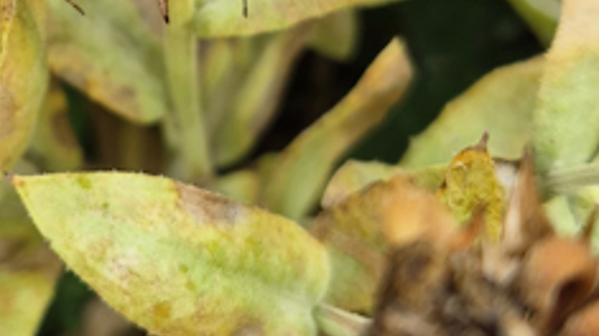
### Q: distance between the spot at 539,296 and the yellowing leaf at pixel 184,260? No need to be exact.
3 centimeters

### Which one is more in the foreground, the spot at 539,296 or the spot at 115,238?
the spot at 539,296

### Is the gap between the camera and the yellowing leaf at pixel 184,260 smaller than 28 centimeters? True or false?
true

